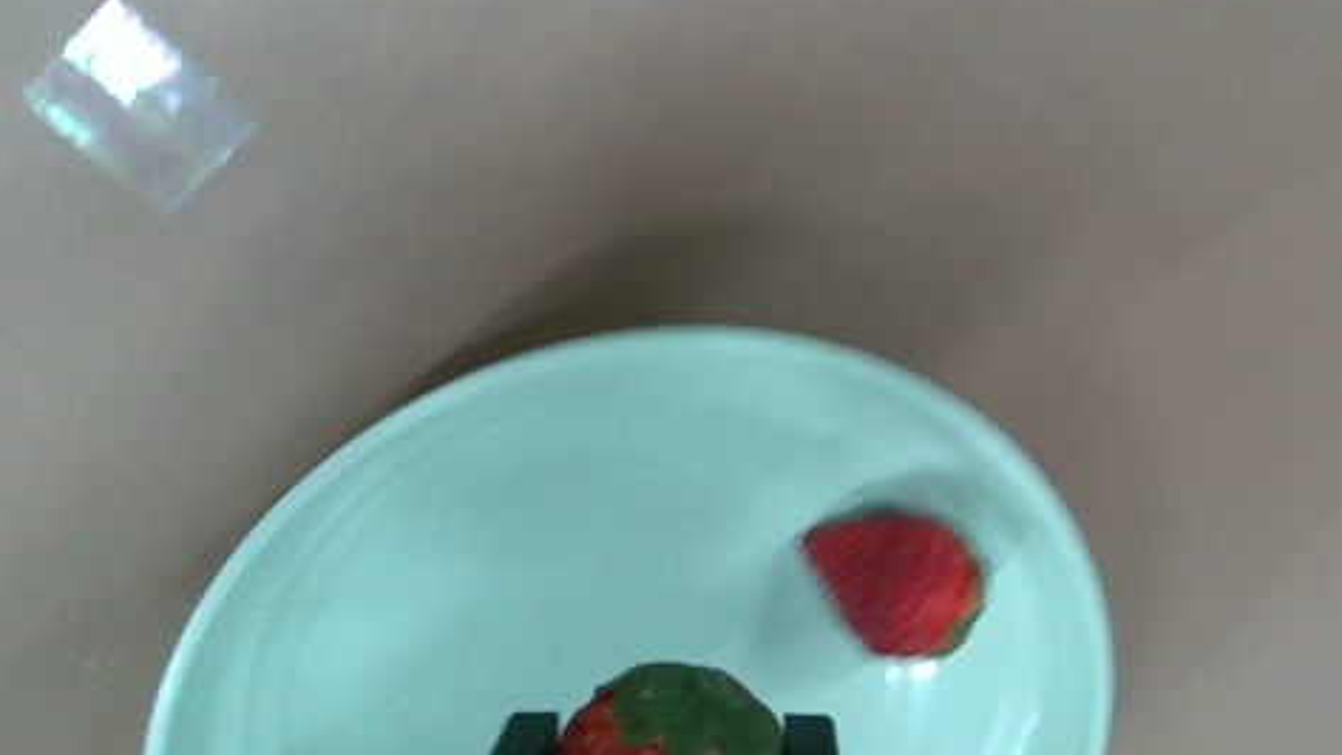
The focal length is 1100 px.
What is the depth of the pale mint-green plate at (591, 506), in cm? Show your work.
Actual span ≈ 17.7 cm
Opposite edges: (194, 615), (1105, 615)
Span in pixels = 1105 − 194 = 911 px
Distance from the camera = focal length × actual span ÷ span in pixels = 1100 × 17.7 ÷ 911 = 21.4 cm
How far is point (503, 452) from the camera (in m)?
0.215
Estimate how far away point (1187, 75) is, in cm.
22.7
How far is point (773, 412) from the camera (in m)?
0.223
